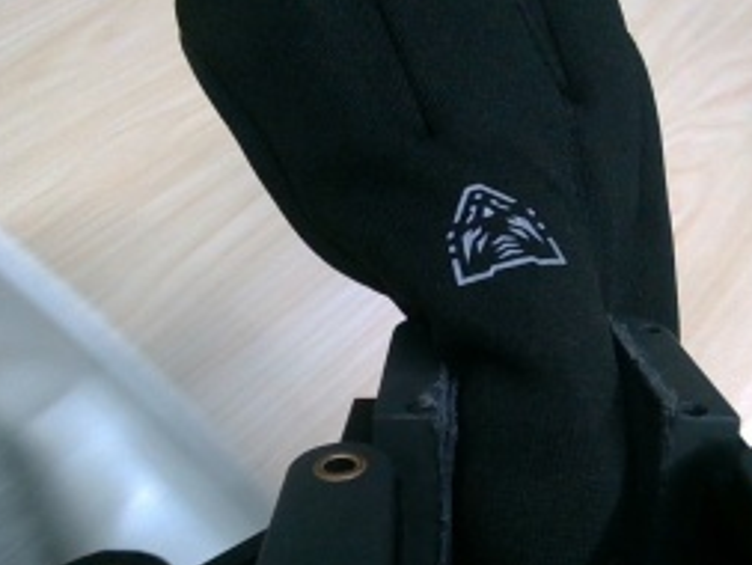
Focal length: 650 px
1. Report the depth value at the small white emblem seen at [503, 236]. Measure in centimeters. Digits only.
8.6
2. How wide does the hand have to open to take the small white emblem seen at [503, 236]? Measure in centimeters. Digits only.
1.3
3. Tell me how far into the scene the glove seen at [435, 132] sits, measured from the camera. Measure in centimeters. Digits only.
9.1
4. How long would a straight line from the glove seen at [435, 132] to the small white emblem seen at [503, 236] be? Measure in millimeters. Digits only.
19
